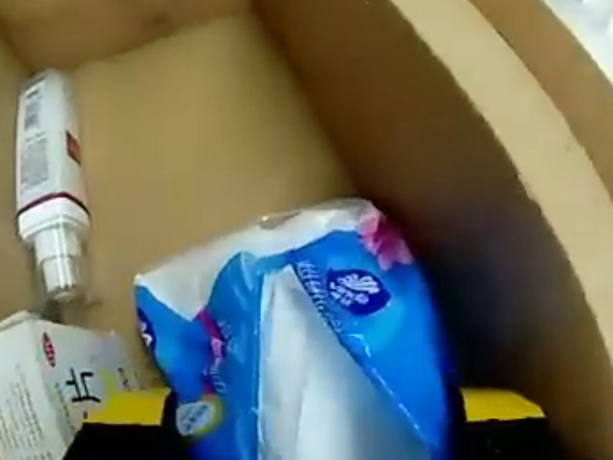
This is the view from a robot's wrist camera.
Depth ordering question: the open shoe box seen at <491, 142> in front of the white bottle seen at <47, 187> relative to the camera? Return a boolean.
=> True
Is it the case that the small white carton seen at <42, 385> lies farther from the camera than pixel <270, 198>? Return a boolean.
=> False
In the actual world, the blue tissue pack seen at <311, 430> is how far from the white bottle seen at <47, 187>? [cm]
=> 13.3 centimetres
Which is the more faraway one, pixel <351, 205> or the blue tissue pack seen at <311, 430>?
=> Pixel <351, 205>
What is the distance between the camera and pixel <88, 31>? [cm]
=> 16.4 centimetres
